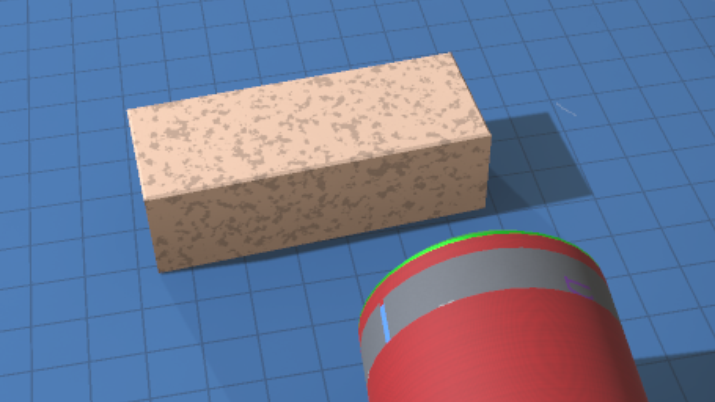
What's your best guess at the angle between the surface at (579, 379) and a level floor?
18°.

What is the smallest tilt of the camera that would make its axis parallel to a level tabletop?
46°.

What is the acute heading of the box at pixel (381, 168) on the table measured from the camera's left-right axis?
14°.

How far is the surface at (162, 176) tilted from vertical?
90°.

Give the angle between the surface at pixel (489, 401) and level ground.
17°.

